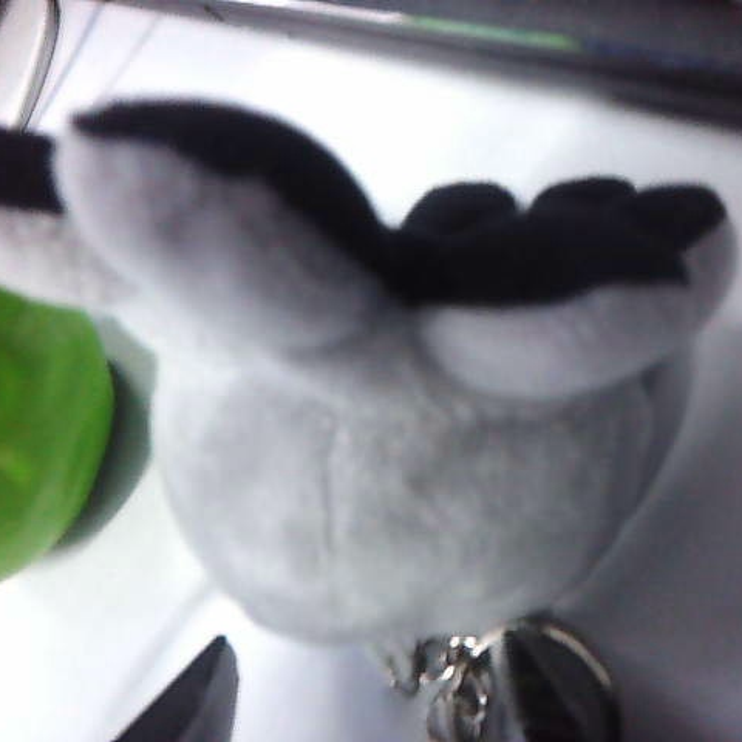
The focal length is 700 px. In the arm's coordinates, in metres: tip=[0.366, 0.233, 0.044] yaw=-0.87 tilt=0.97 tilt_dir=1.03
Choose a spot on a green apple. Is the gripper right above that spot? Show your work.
Green apple: at (22, 410)
Where the gripper would land: (369, 642)
Error right in the picture ≈ -0.066 m
Error up in the picture ≈ 0.038 m
Picture right, in the arm's axes = (cos(yaw), sin(yaw)) = (cos(-0.87), sin(-0.87)) = (0.645, -0.764)
Picture up, in the arm's axes = (-sin(yaw), cos(yaw)) = (0.764, 0.645)
Move = error right × picture right + error up × picture up = -0.066 × (0.645, -0.764) + 0.038 × (0.764, 0.645) = (-0.014, 0.075) m
Goal = tip + move = (0.366, 0.233) + (-0.014, 0.075) = (0.352, 0.308) m
Distance to move = √((-0.014)² + 0.075²) = 0.076 m
Lined up (within 0.02 m)? 0.076 ≥ 0.02, so no
